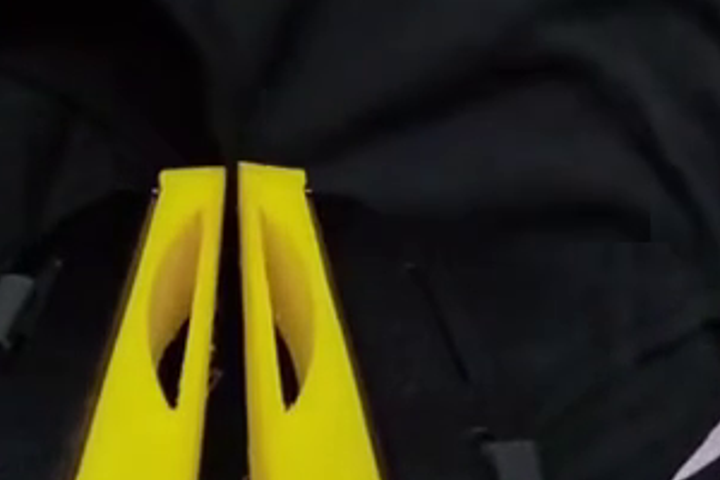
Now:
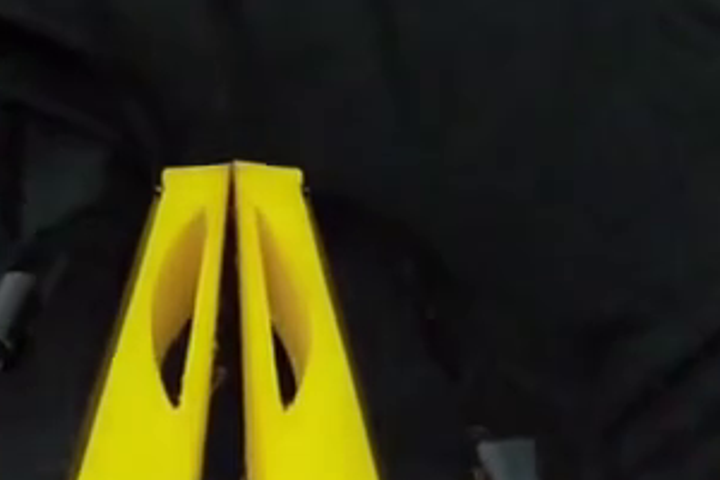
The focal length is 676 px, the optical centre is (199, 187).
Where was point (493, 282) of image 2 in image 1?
[472, 326]
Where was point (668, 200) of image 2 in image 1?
[592, 280]
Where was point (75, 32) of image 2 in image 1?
[192, 8]
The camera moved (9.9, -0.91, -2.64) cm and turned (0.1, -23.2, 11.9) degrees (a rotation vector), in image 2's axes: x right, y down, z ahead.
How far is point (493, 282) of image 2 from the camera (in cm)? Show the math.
Same point in image 1: (472, 326)
Lens distortion: too large to triangulate
Estimated depth ≈ 20.0 cm
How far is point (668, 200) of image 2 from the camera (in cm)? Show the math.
Same point in image 1: (592, 280)
Lens distortion: too large to triangulate
Estimated depth ≈ 19.5 cm
